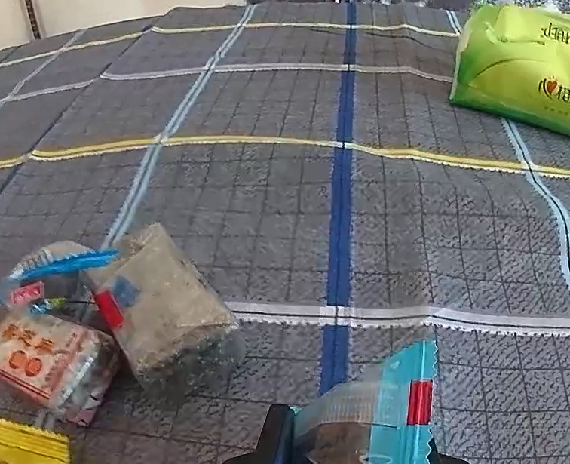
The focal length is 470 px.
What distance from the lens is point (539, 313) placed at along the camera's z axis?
6.30 inches

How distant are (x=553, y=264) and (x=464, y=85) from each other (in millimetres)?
136

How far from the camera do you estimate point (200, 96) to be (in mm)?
304

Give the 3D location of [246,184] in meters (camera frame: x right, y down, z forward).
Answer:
(-0.019, -0.024, 0.228)

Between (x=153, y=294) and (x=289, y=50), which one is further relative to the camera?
(x=289, y=50)

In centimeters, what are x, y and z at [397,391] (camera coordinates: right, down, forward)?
(2.4, 3.4, 9.2)

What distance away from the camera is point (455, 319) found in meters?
0.160

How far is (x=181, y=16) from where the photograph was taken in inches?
17.75

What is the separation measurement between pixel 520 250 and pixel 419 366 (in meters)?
0.116

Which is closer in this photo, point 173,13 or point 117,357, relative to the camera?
point 117,357

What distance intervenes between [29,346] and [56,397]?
2.4 cm

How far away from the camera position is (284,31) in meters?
0.392

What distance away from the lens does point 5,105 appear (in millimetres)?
355

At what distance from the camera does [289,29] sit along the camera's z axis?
398 mm

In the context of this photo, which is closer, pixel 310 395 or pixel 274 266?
pixel 310 395

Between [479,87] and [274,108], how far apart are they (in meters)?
0.127

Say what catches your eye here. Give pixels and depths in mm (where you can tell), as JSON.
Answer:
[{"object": "grey clear packet", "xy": [169, 309]}, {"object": "blue-and-clear snack packet", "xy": [380, 445]}, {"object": "red-and-white packet", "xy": [48, 354], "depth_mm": 136}, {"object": "green tissue pack", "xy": [557, 87], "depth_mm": 232}]

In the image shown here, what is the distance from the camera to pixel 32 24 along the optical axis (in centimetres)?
64.6
